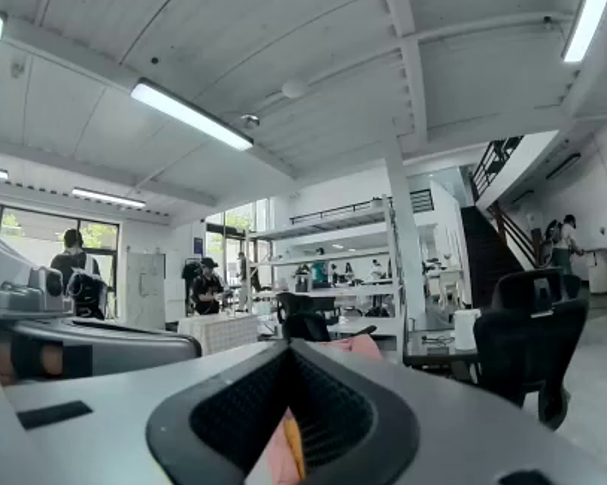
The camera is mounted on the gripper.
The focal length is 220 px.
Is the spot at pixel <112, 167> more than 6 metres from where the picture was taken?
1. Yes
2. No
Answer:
2.
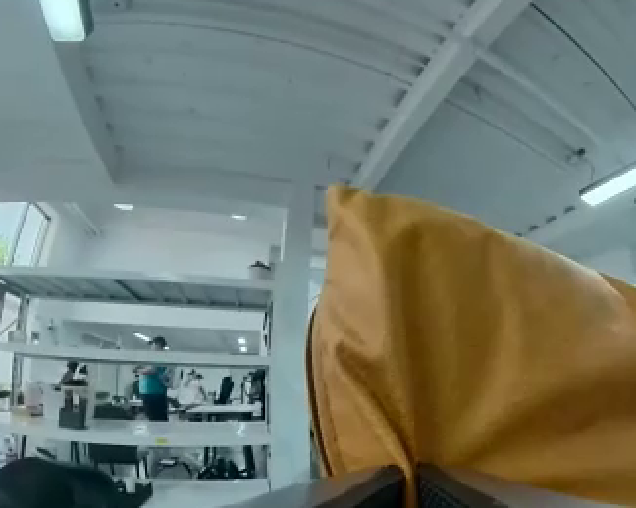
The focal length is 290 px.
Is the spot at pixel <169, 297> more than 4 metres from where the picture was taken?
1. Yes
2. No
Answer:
2.
